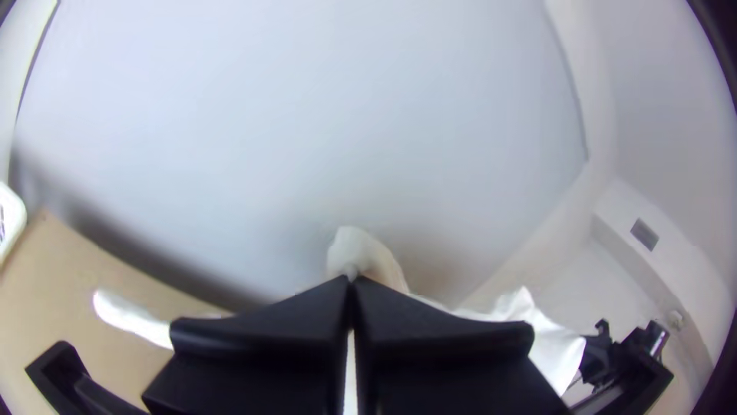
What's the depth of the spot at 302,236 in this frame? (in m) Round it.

approx. 0.67m

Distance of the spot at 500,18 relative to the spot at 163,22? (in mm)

approx. 806mm

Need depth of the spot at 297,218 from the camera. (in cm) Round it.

approx. 64cm

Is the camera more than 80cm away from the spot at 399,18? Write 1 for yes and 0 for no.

0

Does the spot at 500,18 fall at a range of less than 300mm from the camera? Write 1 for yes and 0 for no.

0

